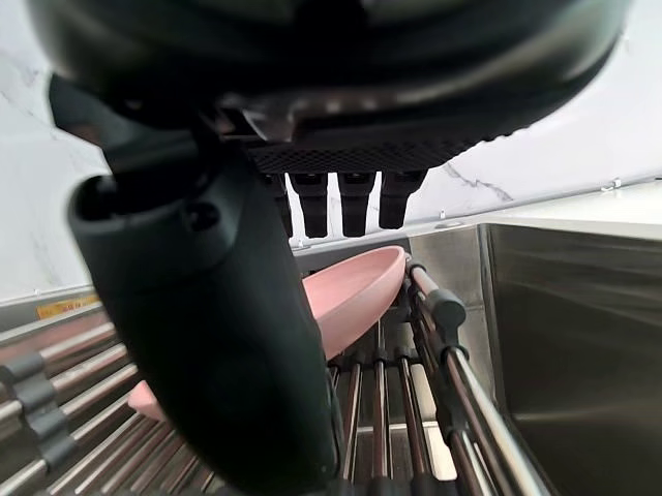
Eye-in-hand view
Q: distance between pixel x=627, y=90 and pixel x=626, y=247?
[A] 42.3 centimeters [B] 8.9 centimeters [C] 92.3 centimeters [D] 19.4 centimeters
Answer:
A
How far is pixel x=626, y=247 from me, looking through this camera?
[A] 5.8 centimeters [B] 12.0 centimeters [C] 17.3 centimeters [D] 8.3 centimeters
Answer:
B
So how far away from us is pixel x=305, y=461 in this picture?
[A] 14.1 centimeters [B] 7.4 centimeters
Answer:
B
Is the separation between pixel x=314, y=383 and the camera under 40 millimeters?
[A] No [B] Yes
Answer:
A
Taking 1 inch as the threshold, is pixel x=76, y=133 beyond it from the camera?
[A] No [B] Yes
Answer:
B
